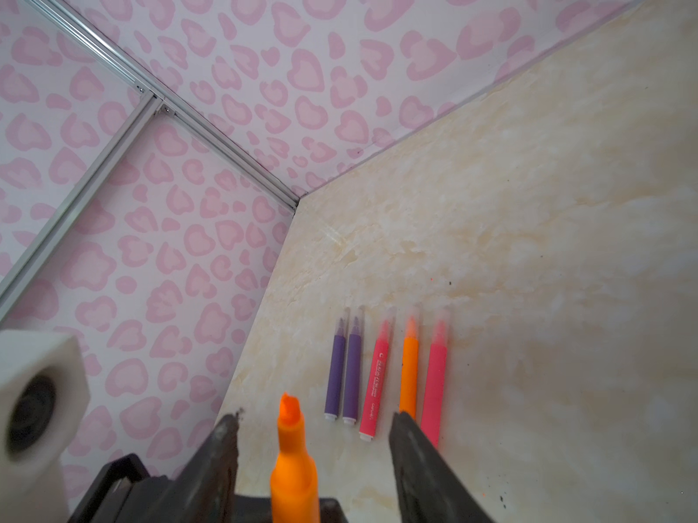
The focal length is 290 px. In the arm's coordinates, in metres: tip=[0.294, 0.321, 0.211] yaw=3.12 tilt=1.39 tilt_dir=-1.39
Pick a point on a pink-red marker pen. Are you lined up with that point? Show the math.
Pink-red marker pen: pixel (385, 331)
Going straight down, the gripper lands at: (548, 512)
Gap right in the picture: about -0.083 m
Gap up in the picture: about 0.170 m
Picture right, in the arm's axes = (cos(yaw), sin(yaw)) = (cos(3.12), sin(3.12)) = (-1.000, 0.022)
Picture up, in the arm's axes = (-sin(yaw), cos(yaw)) = (-0.022, -1.000)
Move = gap right * picture right + gap up * picture up = -0.083 * (-1.000, 0.022) + 0.170 * (-0.022, -1.000) = (0.079, -0.172) m
New position = tip + move = (0.294, 0.321) + (0.079, -0.172) = (0.373, 0.149) m
Length of the move = sqrt(0.079^2 + (-0.172)^2) = 0.189 m
Lined up (within 0.02 m)? 0.189 >= 0.02, so no
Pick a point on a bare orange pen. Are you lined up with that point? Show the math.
Bare orange pen: pixel (412, 327)
Going straight down, the gripper lands at: (548, 512)
Gap right in the picture: about -0.048 m
Gap up in the picture: about 0.155 m
Picture right, in the arm's axes = (cos(yaw), sin(yaw)) = (cos(3.12), sin(3.12)) = (-1.000, 0.022)
Picture up, in the arm's axes = (-sin(yaw), cos(yaw)) = (-0.022, -1.000)
Move = gap right * picture right + gap up * picture up = -0.048 * (-1.000, 0.022) + 0.155 * (-0.022, -1.000) = (0.045, -0.156) m
New position = tip + move = (0.294, 0.321) + (0.045, -0.156) = (0.339, 0.165) m
Length of the move = sqrt(0.045^2 + (-0.156)^2) = 0.162 m
Lined up (within 0.02 m)? 0.162 >= 0.02, so no
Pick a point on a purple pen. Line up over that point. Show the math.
Purple pen: pixel (339, 345)
Going straight down, the gripper lands at: (548, 512)
Gap right in the picture: about -0.151 m
Gap up in the picture: about 0.181 m
Picture right, in the arm's axes = (cos(yaw), sin(yaw)) = (cos(3.12), sin(3.12)) = (-1.000, 0.022)
Picture up, in the arm's axes = (-sin(yaw), cos(yaw)) = (-0.022, -1.000)
Move = gap right * picture right + gap up * picture up = -0.151 * (-1.000, 0.022) + 0.181 * (-0.022, -1.000) = (0.147, -0.184) m
New position = tip + move = (0.294, 0.321) + (0.147, -0.184) = (0.441, 0.137) m
Length of the move = sqrt(0.147^2 + (-0.184)^2) = 0.236 m
Lined up before the move (within 0.02 m)? 0.236 >= 0.02, so no
